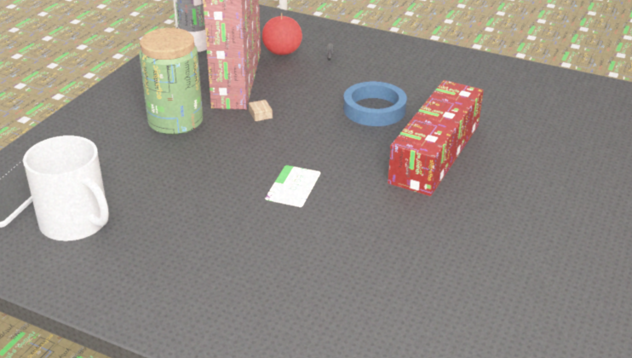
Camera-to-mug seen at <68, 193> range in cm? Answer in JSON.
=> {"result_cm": 102.0}
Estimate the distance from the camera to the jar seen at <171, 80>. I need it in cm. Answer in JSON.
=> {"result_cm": 120.6}
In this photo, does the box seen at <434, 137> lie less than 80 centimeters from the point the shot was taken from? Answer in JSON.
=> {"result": false}
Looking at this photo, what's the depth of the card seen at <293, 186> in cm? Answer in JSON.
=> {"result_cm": 116.0}
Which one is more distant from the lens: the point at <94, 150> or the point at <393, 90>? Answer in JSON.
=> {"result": "point at <393, 90>"}
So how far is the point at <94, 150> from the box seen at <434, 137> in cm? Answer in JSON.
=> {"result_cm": 46.0}
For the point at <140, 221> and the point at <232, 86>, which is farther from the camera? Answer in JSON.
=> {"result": "point at <232, 86>"}
